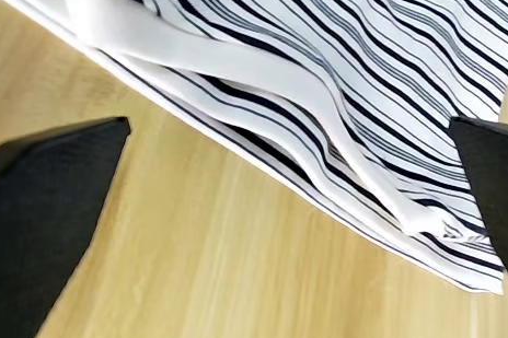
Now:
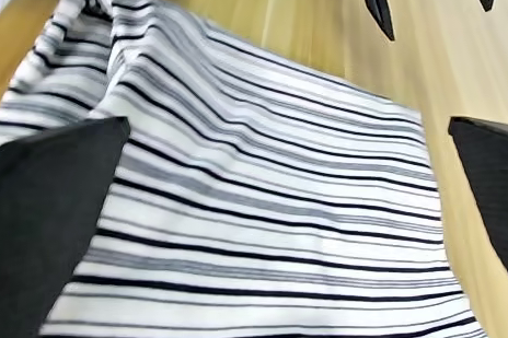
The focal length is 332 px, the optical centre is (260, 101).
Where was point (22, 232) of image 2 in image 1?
on the gripper
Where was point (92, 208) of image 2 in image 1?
on the gripper
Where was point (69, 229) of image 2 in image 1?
on the gripper
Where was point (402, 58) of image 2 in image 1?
out of view
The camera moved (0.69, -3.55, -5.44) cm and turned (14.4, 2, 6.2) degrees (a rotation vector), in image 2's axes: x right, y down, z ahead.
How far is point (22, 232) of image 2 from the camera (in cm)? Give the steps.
In image 1: it moves with the camera, so can't triangulate
Depth ≈ 6.0 cm
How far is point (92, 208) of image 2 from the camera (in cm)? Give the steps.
In image 1: it moves with the camera, so can't triangulate
Depth ≈ 8.1 cm
